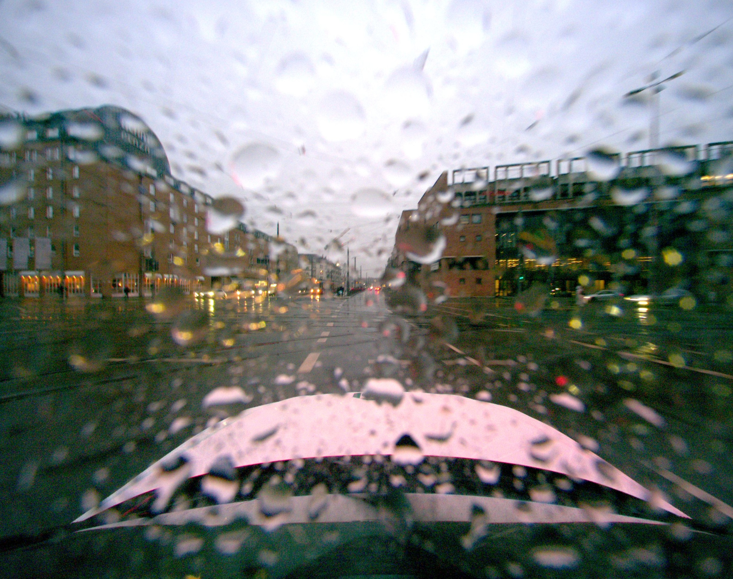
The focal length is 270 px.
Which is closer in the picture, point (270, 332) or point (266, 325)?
point (270, 332)

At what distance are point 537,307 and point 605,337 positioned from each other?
36.0 feet

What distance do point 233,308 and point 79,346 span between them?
32.8 m

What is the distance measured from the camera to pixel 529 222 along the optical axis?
39.3 m

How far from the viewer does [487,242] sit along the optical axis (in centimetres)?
4207

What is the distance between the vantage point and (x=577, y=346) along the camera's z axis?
7300 mm

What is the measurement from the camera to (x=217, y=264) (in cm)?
6467

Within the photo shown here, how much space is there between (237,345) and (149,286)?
4513 cm

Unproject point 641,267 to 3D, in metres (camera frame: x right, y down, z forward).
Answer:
(17.21, -1.32, 17.49)

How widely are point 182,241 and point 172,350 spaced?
2264 inches

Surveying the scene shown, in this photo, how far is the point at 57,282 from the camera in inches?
1576

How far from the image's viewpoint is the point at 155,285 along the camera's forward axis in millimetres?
47480

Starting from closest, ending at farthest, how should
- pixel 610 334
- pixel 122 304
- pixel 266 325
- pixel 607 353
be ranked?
pixel 607 353, pixel 610 334, pixel 266 325, pixel 122 304

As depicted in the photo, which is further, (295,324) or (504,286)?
(504,286)

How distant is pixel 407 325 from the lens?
37.2 ft

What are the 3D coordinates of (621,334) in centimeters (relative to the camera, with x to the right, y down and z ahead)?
(814, 150, 893)

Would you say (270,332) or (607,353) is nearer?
(607,353)

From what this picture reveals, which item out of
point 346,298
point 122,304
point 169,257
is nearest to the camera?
point 346,298

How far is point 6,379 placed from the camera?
4.86m

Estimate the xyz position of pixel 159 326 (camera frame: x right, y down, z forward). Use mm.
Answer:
(-8787, 1590, 11385)

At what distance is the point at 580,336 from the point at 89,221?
56.2 metres

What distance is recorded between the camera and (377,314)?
16105 mm

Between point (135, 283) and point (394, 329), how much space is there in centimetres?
5088
